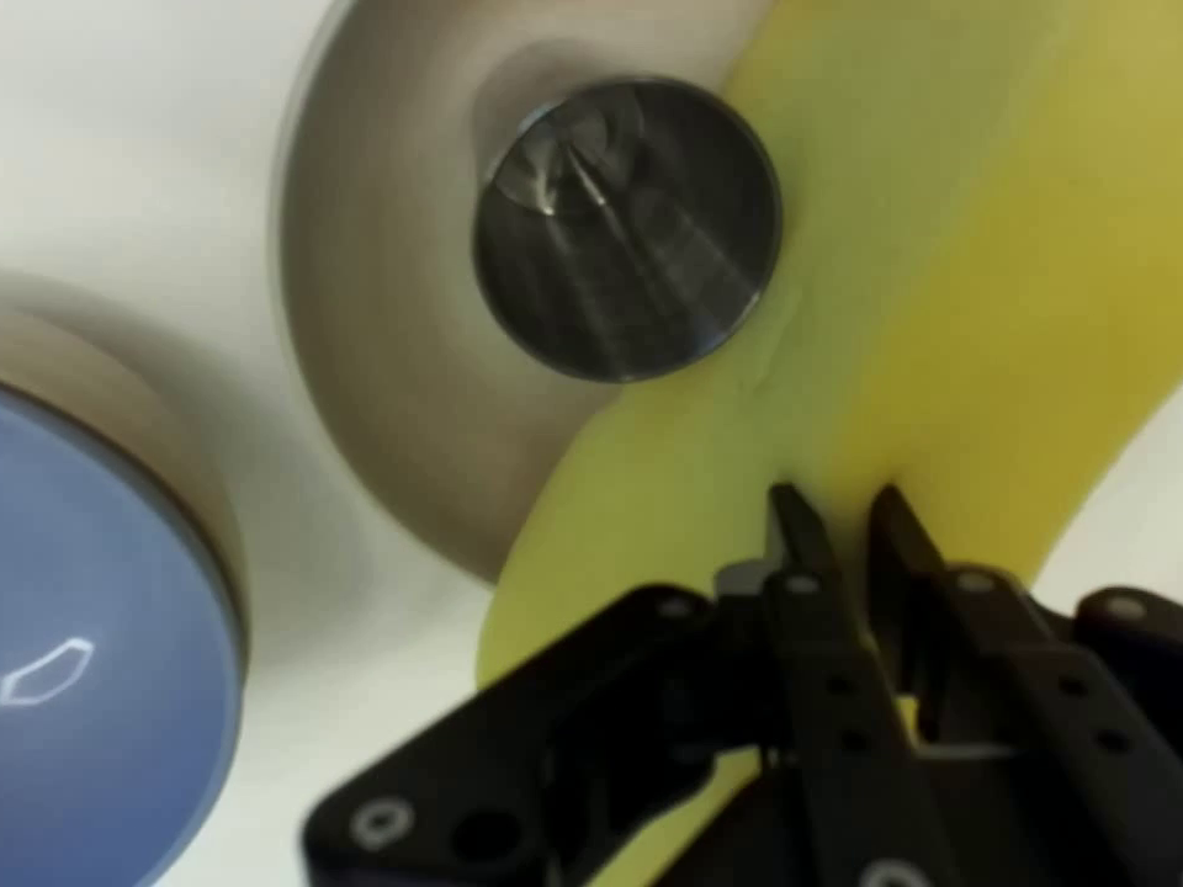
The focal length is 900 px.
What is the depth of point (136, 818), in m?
0.241
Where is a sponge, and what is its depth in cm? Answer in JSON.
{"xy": [1069, 271], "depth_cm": 14.5}
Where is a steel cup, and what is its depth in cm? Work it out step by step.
Position in the image: (624, 233)
Opposite edges: (538, 359), (720, 101)
Span in pixels = sqrt((720 - 538)^2 + (359 - 101)^2) = 316 px
True span: about 5.8 cm
Distance = focal length * true span / span in pixels = 900 * 5.8 / 316 = 16.5 cm
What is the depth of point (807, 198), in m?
0.171
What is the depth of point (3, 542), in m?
0.241
